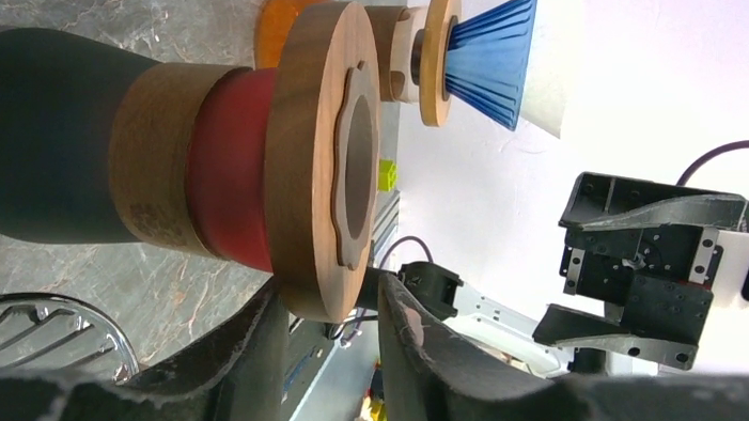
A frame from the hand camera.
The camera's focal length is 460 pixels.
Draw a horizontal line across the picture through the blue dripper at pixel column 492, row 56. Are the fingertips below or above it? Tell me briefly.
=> In the picture, the fingertips are below the blue dripper at pixel column 492, row 56.
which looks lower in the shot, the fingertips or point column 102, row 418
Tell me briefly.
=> Point column 102, row 418 is lower in the shot.
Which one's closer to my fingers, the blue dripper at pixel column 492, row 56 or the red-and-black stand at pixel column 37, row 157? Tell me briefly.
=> The red-and-black stand — that one's closer.
